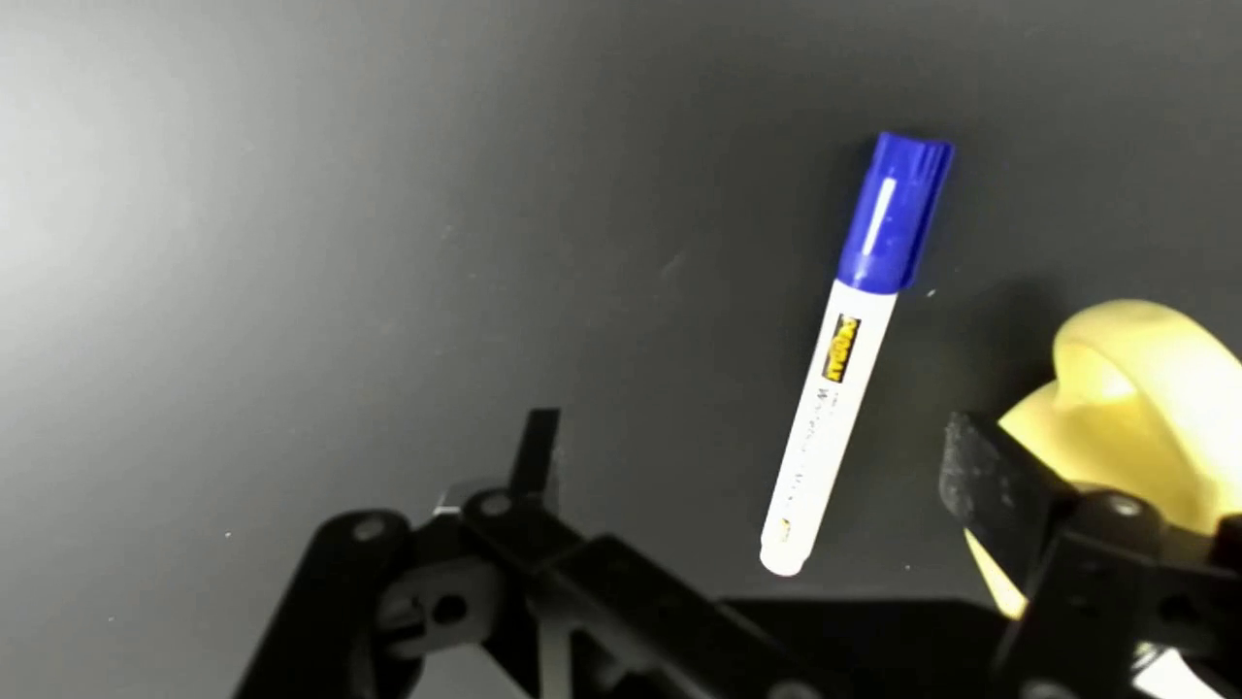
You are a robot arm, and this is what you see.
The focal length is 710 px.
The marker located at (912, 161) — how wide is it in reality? 1.6 cm
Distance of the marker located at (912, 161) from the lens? 16.4 cm
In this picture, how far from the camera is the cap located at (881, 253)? 17.3 cm
